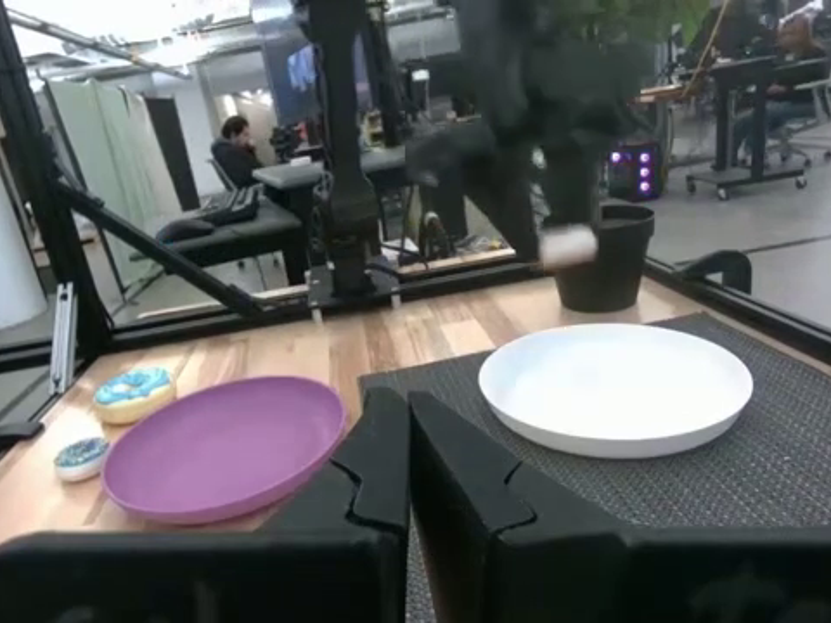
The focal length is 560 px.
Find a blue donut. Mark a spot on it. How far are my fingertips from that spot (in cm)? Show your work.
Where the fingertips would meet: pixel (409, 412), depth ≈ 10.9 cm
Blue donut: pixel (132, 386), depth ≈ 56.5 cm
Ahead = object depth - fingertip depth = 56.5 - 10.9 = 45.6 cm
Right of the fingertips ≈ -23.5 cm
Down from the fingertips ≈ 5.2 cm
Straight-line distance = √(ahead² + right² + down²) = √(45.6² + (-23.5)² + 5.2²) = 51.6 cm
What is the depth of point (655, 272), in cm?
67.5
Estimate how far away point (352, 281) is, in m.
0.76
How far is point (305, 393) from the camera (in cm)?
51.4
